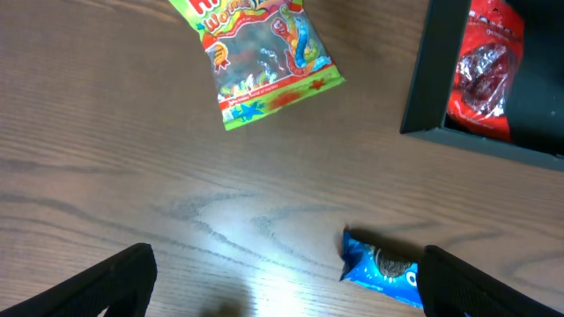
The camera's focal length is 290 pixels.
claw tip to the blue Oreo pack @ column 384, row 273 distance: 247 millimetres
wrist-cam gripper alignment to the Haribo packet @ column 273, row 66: 11 millimetres left / 27 millimetres up
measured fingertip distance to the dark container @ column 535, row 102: 401 millimetres
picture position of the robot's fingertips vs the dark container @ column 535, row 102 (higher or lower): lower
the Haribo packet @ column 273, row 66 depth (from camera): 303 millimetres
